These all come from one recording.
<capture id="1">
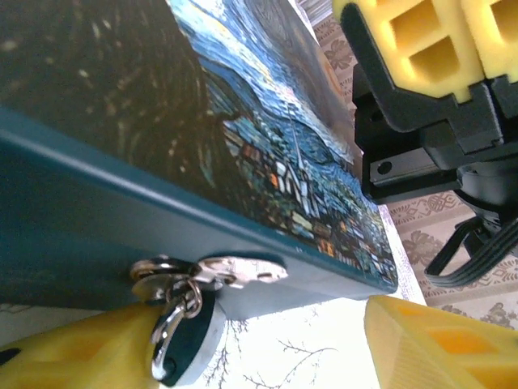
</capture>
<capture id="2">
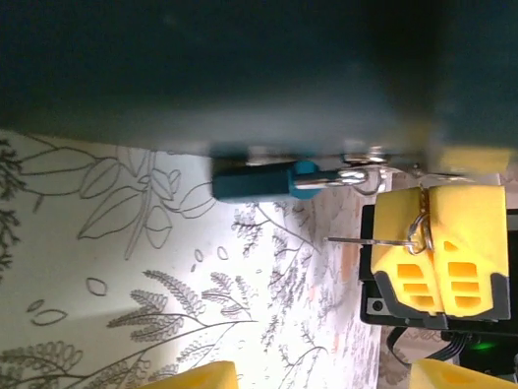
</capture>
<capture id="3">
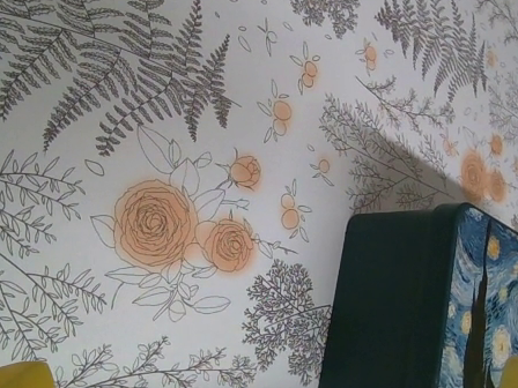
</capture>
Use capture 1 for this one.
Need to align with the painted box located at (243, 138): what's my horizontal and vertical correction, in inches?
0.2 in left, then 2.2 in up

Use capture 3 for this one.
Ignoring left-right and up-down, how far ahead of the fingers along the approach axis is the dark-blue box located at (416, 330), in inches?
4.1 in

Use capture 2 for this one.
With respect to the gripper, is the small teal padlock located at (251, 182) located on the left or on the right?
left

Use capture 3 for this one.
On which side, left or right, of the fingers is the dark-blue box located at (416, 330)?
right

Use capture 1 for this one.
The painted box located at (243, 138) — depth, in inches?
2.5 in

